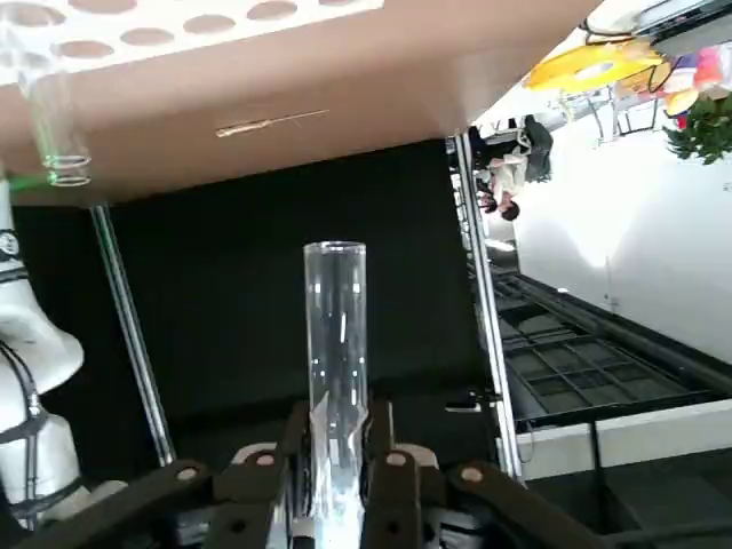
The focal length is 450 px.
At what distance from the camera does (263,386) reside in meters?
1.502

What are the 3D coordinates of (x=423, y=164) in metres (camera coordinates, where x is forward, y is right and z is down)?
(1.388, 0.174, -0.365)

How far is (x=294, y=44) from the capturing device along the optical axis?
467 millimetres

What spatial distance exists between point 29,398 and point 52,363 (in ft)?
0.227

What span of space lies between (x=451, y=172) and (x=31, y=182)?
1072 mm

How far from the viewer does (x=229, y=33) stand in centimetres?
20.5

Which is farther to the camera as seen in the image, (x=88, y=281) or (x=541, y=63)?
(x=88, y=281)

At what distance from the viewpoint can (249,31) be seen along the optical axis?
20.7 centimetres

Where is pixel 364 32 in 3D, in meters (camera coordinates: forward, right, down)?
(0.476, -0.004, -0.268)

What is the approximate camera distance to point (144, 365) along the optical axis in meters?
1.469

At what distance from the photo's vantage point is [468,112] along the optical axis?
1.051 meters

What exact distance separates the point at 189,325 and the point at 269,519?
1.495m

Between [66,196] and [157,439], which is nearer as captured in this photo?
[66,196]

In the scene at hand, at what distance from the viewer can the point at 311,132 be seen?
934mm

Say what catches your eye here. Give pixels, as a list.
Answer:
- clear glass test tube (335,334)

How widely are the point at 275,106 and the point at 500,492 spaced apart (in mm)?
698

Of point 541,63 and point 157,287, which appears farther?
point 157,287

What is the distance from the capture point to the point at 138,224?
1411 millimetres
